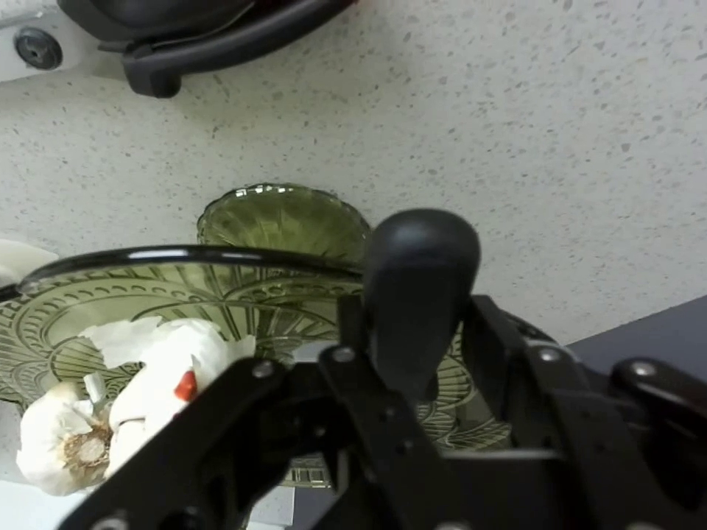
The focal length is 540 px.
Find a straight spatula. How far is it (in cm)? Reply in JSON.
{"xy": [423, 255], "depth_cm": 13.3}
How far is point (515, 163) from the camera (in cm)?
28.9
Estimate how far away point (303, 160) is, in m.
0.295
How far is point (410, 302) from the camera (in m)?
0.147
